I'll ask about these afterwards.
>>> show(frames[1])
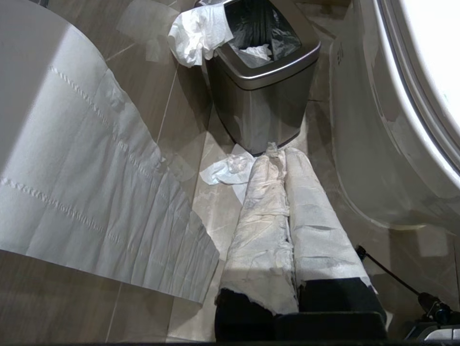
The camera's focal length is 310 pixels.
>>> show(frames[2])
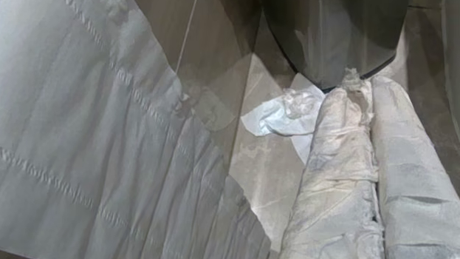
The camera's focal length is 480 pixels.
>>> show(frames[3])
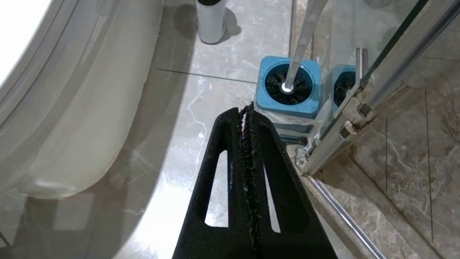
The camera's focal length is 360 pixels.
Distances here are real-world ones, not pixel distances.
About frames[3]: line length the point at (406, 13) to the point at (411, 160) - 17.0 inches
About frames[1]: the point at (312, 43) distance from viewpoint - 21.2 inches
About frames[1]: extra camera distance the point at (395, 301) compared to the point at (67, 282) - 12.5 inches
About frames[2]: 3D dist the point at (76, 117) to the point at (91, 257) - 2.4 inches
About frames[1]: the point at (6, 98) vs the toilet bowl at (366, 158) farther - the toilet bowl at (366, 158)
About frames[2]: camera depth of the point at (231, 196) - 15.7 inches
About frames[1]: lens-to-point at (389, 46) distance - 14.6 inches
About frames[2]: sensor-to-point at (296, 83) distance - 30.7 inches
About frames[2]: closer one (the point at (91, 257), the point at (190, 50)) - the point at (91, 257)
